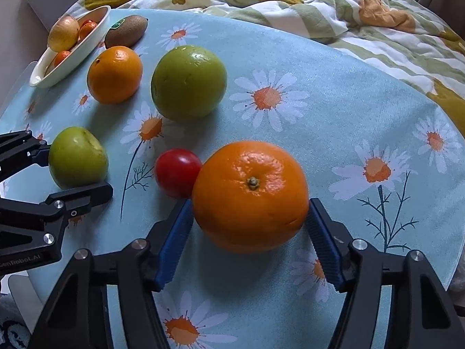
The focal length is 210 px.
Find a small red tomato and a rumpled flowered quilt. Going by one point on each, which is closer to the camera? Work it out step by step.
Small red tomato: pixel (177, 172), depth ≈ 11.5 cm
Rumpled flowered quilt: pixel (316, 3), depth ≈ 44.5 cm
Depths: 11.5 < 44.5
Closer: small red tomato
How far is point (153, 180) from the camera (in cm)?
14.3
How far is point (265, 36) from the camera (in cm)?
19.9
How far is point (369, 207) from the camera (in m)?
0.118
